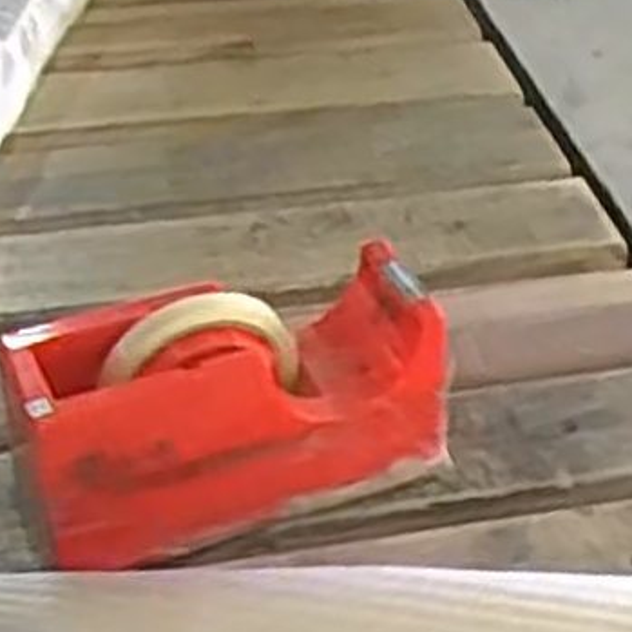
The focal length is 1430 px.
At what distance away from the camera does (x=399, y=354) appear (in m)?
0.697

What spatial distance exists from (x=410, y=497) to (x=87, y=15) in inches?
22.73

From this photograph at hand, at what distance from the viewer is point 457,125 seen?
103.5 cm

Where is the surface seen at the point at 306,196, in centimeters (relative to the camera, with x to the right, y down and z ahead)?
(-0.5, -7.9, 95.5)

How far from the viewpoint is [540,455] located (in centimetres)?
75.4

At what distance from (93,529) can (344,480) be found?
0.426ft

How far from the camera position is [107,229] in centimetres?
92.0

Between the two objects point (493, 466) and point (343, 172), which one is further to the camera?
point (343, 172)

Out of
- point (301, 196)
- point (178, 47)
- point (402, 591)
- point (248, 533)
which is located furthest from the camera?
point (178, 47)

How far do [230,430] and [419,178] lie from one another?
0.355m

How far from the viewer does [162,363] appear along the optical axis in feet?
2.151

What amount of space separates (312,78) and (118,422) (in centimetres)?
49.5

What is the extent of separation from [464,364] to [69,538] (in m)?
0.259

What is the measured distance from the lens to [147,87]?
107.2cm

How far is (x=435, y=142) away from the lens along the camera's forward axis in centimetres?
101.0

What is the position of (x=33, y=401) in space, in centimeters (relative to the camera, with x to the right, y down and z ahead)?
(-12.0, 3.7, 62.1)

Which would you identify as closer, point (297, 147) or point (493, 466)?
point (493, 466)

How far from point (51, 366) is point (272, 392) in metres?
0.101

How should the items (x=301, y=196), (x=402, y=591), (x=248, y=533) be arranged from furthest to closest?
(x=301, y=196) > (x=248, y=533) > (x=402, y=591)

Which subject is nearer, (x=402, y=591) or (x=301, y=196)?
(x=402, y=591)

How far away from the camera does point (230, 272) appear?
89.1cm

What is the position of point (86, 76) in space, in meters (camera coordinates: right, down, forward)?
(-0.166, -0.173, 1.070)

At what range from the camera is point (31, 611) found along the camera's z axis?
2.008 ft
